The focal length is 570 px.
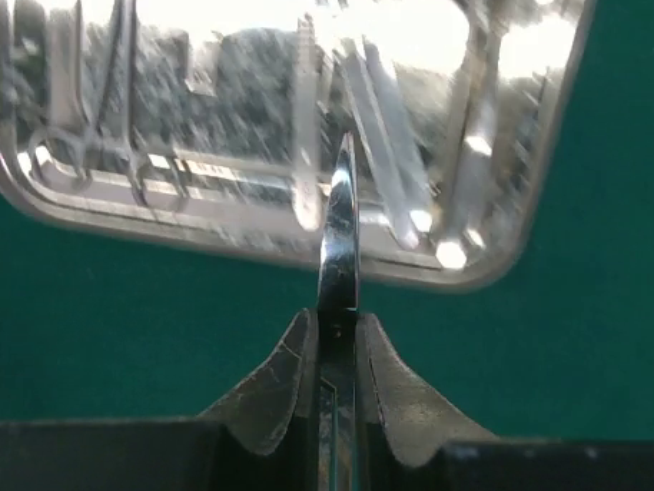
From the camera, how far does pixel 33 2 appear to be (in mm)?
245

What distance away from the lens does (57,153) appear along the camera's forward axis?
0.864 feet

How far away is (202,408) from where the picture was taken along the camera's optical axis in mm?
298

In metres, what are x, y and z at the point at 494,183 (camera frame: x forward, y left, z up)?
(0.253, -0.076, 0.028)

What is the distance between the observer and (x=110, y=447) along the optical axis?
0.034m

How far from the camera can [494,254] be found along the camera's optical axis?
0.857ft

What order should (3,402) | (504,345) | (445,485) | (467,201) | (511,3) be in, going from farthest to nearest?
(3,402)
(504,345)
(467,201)
(511,3)
(445,485)

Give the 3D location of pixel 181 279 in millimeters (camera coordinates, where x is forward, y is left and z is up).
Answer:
(278, 71, -17)

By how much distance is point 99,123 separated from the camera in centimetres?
25.8

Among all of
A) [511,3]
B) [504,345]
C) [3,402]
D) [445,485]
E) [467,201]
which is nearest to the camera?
[445,485]

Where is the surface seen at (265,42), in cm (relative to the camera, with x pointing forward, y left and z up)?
(24.4, 2.6, 8.7)

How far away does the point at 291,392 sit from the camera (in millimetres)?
92

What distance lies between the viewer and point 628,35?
0.766 ft

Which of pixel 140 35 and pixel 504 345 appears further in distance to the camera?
pixel 504 345

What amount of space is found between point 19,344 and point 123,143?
0.123 metres

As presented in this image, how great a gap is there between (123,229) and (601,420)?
260 mm

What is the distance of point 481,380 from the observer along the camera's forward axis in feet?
0.931

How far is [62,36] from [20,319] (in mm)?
142

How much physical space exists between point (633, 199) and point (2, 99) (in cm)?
29.0

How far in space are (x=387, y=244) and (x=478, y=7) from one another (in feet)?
0.357

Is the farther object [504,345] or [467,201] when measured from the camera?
[504,345]

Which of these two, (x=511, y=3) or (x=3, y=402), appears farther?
(x=3, y=402)

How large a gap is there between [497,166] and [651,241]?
8.3 centimetres
